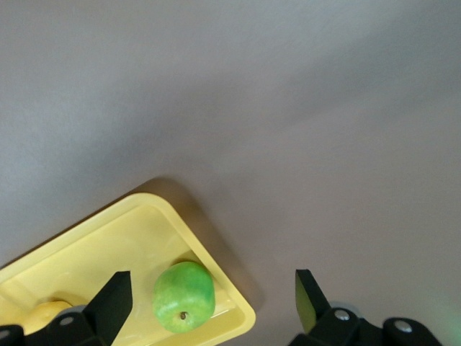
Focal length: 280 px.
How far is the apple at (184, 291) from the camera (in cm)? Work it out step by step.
Physical size ≈ 8.4 cm
Edges: (184, 262), (184, 331)
Size in the image = 331 - 262 = 69 px
Depth = focal length * physical size / size in the image = 280 * 8.4 / 69 = 34.1 cm
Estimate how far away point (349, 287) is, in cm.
41.6
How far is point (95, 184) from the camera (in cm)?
34.0
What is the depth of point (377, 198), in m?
0.353
